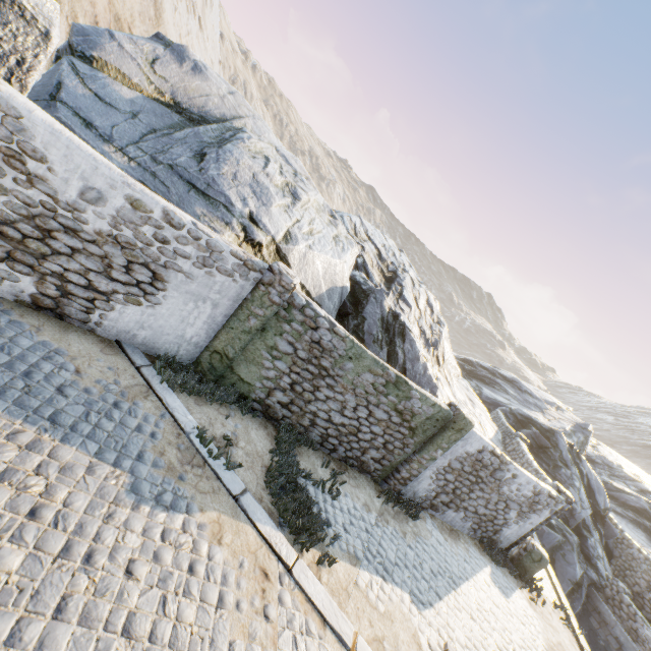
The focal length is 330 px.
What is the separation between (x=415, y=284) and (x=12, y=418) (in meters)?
17.5

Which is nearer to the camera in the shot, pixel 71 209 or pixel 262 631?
pixel 262 631

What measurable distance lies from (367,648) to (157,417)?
5.13 m

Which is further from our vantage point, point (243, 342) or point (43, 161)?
point (243, 342)

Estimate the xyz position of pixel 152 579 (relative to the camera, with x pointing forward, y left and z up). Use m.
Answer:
(3.96, 2.11, -3.09)

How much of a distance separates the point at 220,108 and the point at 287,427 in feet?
33.3

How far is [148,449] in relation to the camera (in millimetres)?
5262

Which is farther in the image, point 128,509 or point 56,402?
point 56,402

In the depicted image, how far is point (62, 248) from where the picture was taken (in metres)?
5.48

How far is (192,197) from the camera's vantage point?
7.02 m

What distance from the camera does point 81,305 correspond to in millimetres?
6043

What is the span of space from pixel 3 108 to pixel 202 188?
3.34 meters

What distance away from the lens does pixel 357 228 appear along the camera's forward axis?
16.9 m

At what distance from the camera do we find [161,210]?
565 cm

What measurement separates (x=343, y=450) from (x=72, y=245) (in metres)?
7.55

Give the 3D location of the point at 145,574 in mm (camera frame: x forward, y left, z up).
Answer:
(3955, 2181, -3022)

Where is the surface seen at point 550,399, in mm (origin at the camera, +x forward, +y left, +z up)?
(28219, -19533, -6393)

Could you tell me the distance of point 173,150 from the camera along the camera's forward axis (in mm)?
7441

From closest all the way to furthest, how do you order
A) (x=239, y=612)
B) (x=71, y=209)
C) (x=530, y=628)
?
(x=239, y=612) → (x=71, y=209) → (x=530, y=628)

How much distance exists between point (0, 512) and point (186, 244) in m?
4.45

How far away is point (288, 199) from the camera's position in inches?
370

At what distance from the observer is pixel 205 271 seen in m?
6.44

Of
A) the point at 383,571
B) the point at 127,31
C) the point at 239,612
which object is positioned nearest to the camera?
the point at 239,612
